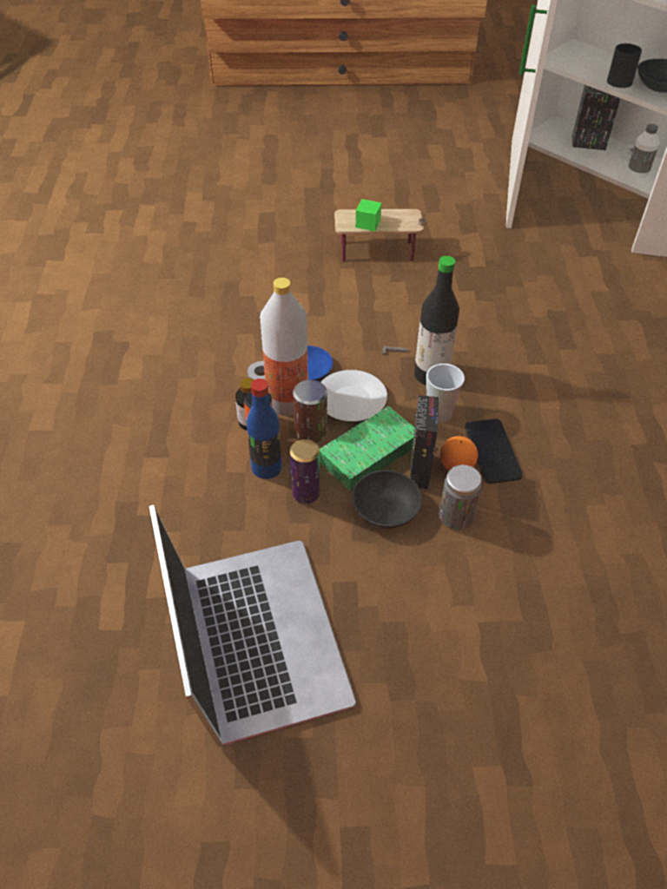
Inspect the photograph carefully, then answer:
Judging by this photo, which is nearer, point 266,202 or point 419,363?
point 419,363

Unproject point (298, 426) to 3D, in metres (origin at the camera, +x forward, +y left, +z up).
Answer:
(1.619, 0.070, 0.035)

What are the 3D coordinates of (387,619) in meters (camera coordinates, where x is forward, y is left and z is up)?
(1.391, -0.093, -0.298)

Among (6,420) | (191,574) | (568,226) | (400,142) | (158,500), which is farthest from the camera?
(400,142)

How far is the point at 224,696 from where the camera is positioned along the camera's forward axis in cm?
128.6

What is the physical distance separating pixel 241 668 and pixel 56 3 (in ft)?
9.15

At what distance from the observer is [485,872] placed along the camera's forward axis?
113.8 centimetres

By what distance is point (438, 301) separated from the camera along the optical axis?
159.7 cm

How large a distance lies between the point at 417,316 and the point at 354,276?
206 millimetres

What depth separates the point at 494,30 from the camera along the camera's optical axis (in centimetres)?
291.2

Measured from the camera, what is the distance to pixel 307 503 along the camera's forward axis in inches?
60.64

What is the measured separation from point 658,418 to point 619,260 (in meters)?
0.54

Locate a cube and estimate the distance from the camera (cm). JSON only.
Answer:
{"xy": [368, 215], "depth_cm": 193.1}

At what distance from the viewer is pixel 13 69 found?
2695 millimetres

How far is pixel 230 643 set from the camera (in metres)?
1.35

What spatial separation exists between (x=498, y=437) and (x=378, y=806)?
2.488 ft

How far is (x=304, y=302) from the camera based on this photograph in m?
1.93

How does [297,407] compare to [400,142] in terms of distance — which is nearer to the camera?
[297,407]

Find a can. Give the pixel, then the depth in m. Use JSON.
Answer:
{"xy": [310, 411], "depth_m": 1.569}
